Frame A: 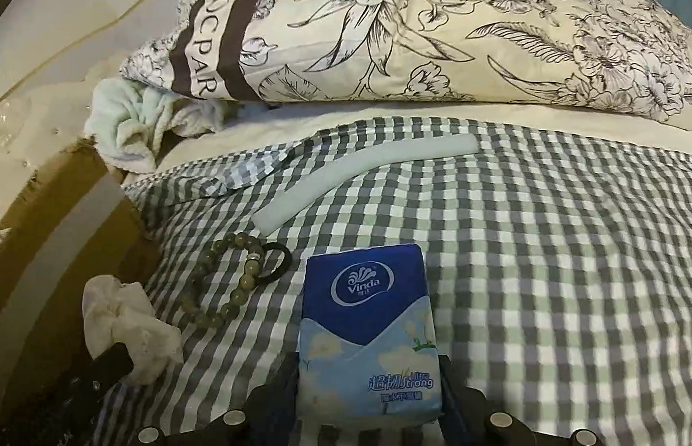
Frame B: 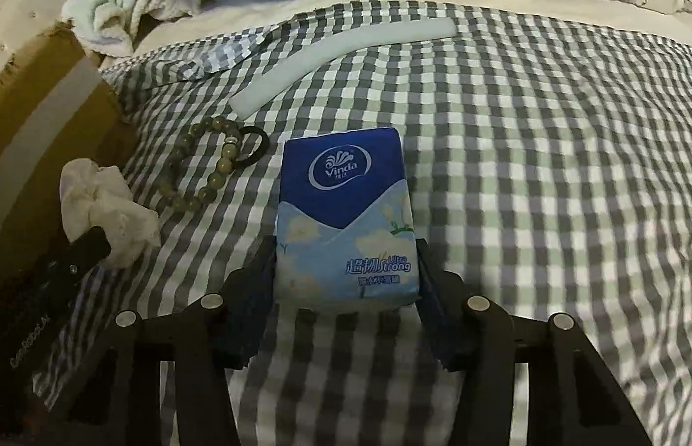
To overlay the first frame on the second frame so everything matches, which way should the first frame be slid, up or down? Up
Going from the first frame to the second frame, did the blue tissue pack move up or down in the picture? Up
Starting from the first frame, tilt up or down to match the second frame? Down
